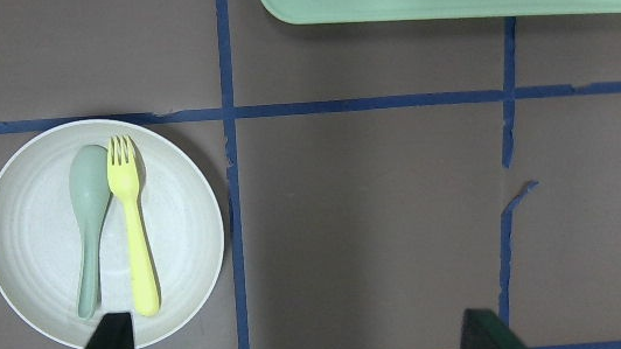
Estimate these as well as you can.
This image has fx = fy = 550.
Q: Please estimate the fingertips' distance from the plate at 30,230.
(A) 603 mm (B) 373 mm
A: B
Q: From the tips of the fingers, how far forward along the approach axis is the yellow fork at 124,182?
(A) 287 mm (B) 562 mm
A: A
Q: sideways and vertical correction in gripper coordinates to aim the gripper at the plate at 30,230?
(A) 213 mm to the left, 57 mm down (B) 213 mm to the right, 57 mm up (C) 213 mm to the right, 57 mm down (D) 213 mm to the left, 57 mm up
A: A
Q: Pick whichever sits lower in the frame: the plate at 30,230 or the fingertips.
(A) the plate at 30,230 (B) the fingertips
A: B
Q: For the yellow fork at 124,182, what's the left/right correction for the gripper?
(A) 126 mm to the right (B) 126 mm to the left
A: B
